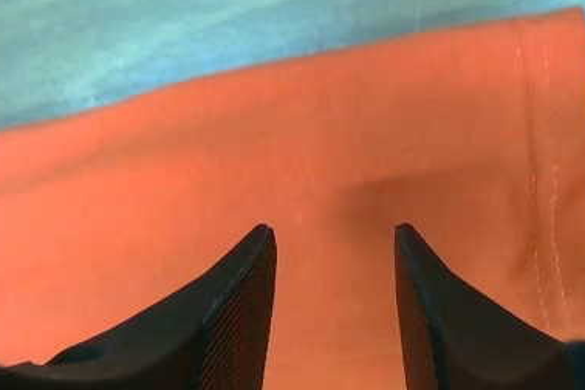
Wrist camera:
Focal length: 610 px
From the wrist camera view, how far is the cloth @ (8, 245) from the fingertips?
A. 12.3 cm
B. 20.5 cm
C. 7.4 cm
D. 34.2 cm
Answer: A.
